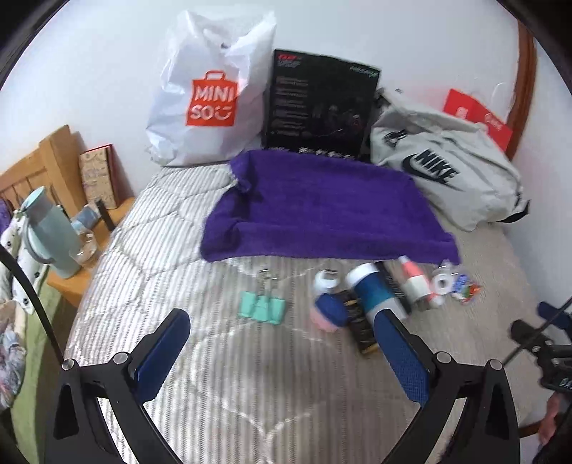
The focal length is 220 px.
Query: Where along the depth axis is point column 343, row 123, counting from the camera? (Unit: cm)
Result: 38.6 cm.
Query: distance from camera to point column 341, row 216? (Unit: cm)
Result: 32.2 cm.
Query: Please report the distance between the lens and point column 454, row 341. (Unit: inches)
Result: 7.7 in.
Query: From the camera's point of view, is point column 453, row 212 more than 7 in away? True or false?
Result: True.
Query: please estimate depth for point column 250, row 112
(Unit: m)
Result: 0.343 m.
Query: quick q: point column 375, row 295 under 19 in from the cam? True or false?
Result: True.
